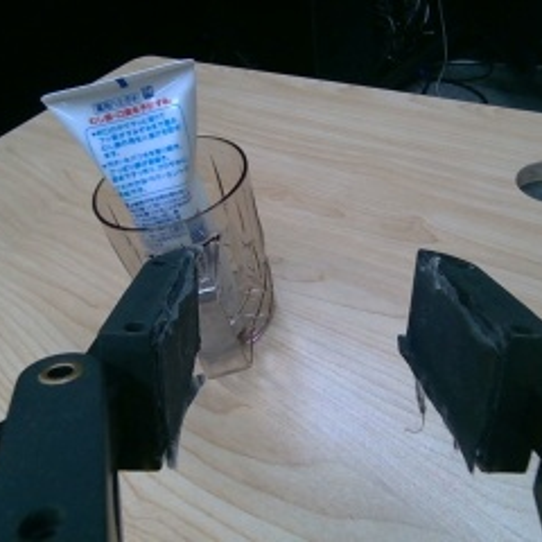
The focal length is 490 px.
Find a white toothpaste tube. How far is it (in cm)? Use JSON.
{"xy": [127, 114], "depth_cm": 20.2}
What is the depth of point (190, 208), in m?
0.219
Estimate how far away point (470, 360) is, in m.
0.080
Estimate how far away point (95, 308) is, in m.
0.330
